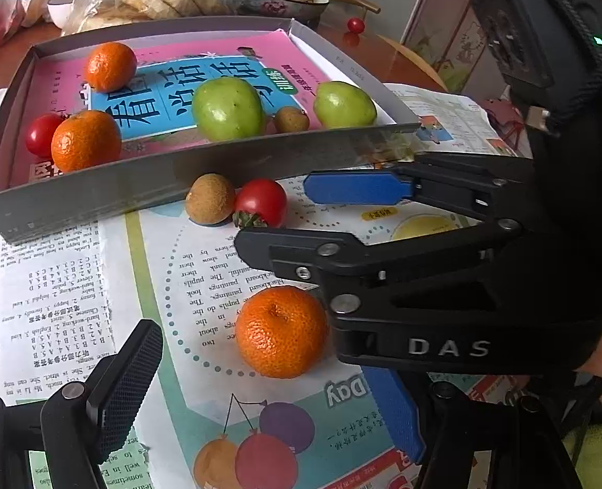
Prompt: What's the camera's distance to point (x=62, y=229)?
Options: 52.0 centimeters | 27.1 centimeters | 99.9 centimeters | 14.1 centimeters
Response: 14.1 centimeters

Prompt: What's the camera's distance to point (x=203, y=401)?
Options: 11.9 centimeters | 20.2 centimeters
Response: 11.9 centimeters

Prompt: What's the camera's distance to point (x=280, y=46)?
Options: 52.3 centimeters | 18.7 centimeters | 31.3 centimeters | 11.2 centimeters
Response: 31.3 centimeters

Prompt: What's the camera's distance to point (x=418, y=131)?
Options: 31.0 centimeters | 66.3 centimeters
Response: 31.0 centimeters

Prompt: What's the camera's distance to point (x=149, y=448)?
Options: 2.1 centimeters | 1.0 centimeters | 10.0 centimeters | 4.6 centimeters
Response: 10.0 centimeters

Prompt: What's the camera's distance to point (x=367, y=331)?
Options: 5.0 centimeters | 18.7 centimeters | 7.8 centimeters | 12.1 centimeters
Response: 7.8 centimeters

